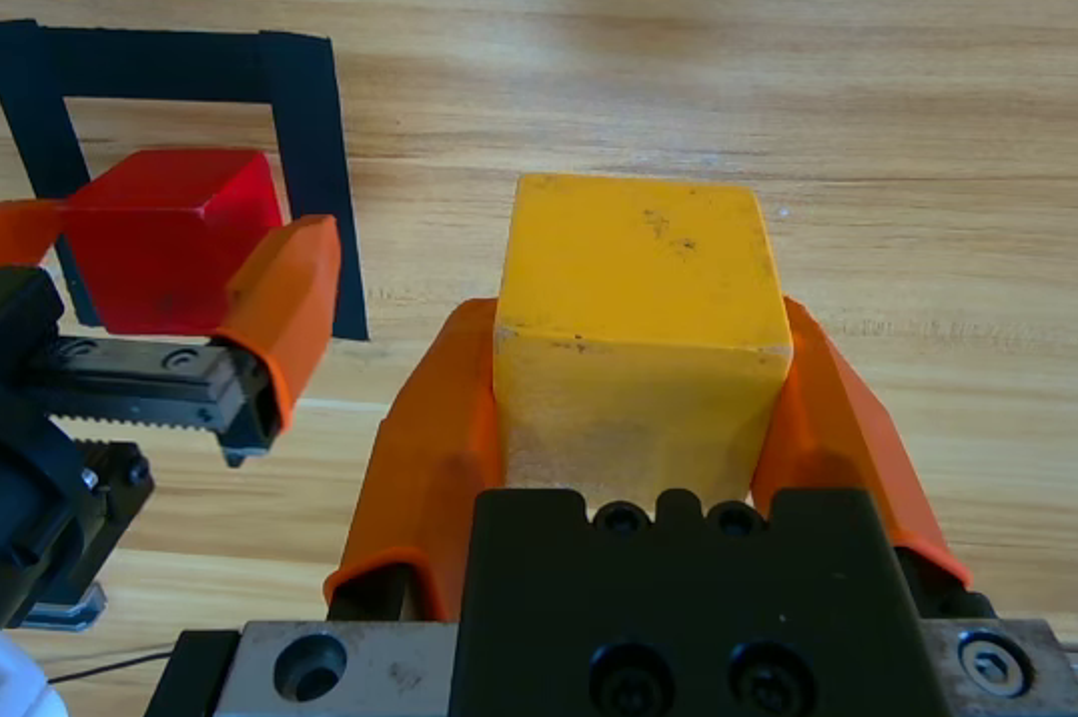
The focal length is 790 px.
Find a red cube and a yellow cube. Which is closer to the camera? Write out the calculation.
Red cube: pixel (173, 219), depth ≈ 19.6 cm
Yellow cube: pixel (644, 353), depth ≈ 11.1 cm
Compare the depths: 11.1 < 19.6
Closer: yellow cube
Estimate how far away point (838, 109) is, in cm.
21.6
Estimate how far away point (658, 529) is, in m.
0.08
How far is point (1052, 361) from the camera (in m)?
0.26
